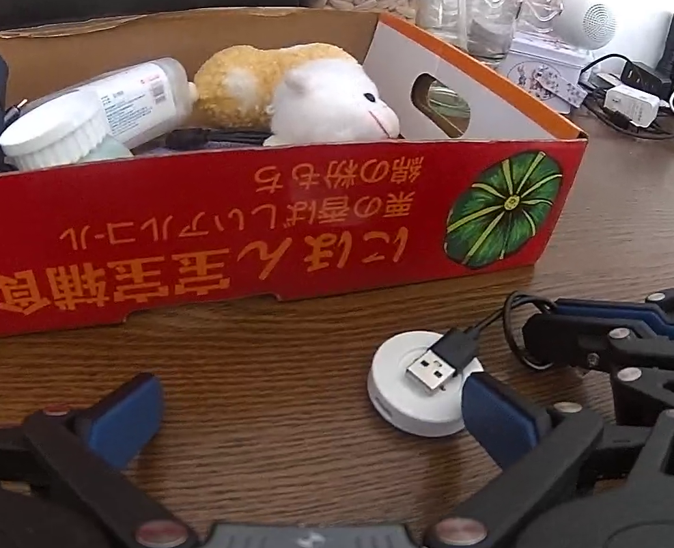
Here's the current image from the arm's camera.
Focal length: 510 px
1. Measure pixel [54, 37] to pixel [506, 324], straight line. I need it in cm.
32.9 cm
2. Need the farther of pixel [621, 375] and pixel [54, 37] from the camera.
pixel [54, 37]
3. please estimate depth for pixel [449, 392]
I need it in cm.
16.2 cm
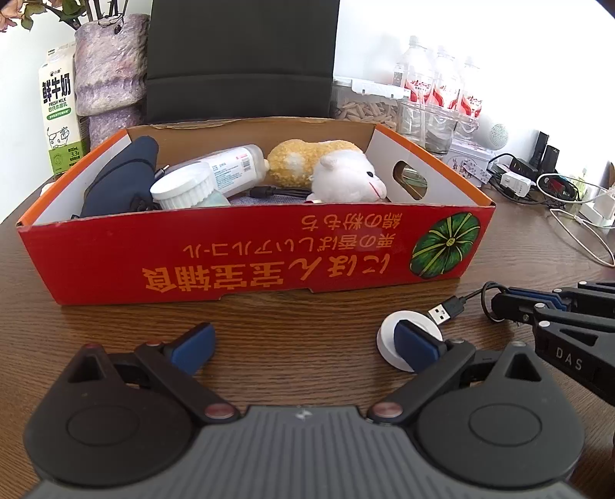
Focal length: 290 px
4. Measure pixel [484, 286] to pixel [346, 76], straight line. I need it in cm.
41.4 cm
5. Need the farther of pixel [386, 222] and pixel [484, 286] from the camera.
pixel [484, 286]
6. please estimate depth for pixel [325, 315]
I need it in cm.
17.9 cm
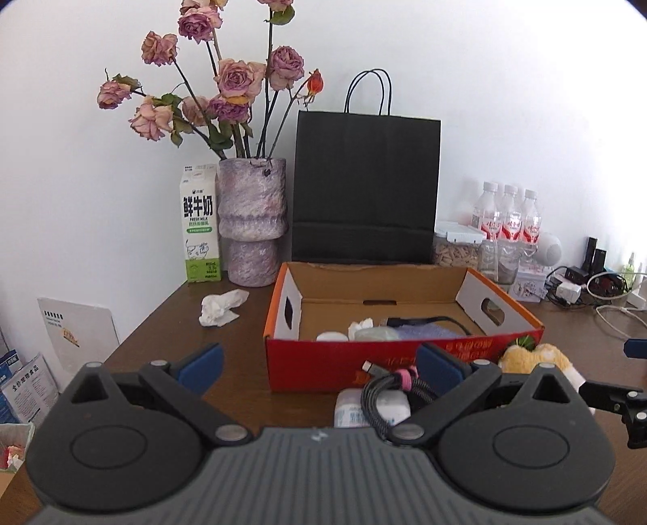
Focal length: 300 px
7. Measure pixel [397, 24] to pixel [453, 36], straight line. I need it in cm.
13.1 cm
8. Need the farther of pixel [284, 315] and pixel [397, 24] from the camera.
pixel [397, 24]
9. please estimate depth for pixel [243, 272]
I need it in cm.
56.4 cm
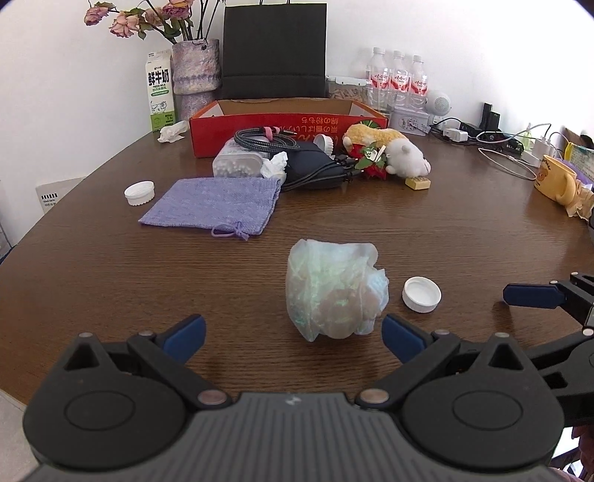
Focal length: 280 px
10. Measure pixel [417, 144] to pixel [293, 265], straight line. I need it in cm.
54.8 cm
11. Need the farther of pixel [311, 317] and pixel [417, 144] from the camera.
pixel [417, 144]
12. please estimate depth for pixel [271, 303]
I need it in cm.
19.4 cm
